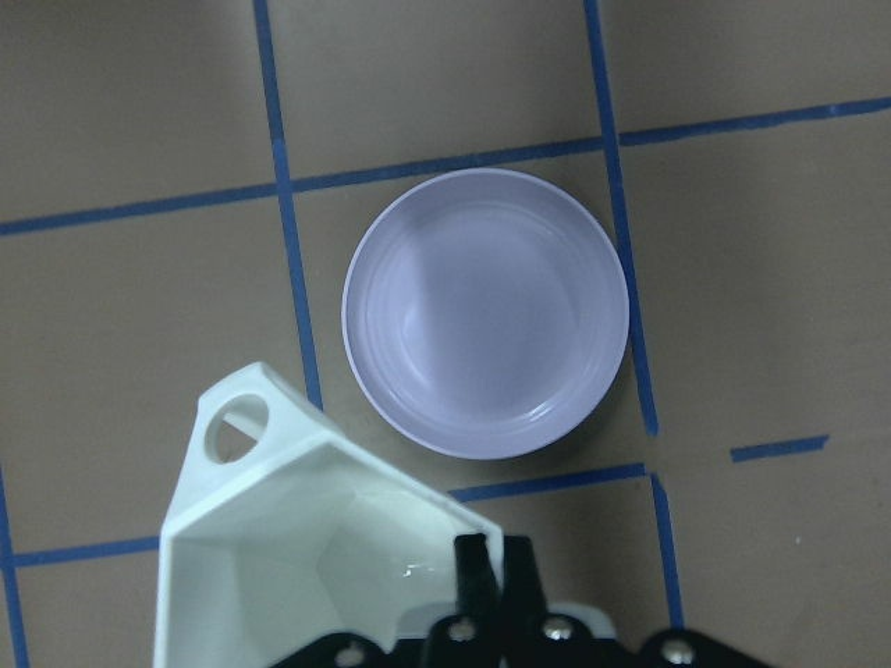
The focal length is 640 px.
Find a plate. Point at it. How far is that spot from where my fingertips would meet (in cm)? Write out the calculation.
Where the fingertips would meet: pixel (499, 567), depth ~ 16.0 cm
Plate: pixel (481, 312), depth ~ 46.8 cm
Ahead = object depth - fingertip depth = 46.8 - 16.0 = 30.8 cm
Right of the fingertips ~ 1.0 cm
Down from the fingertips ~ -7.3 cm
Total distance = sqrt(ahead**2 + right**2 + down**2) = sqrt(30.8**2 + 1.0**2 + (-7.3)**2) = 31.7 cm
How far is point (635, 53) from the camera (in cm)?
47.1
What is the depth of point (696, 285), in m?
0.47
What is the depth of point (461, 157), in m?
0.47
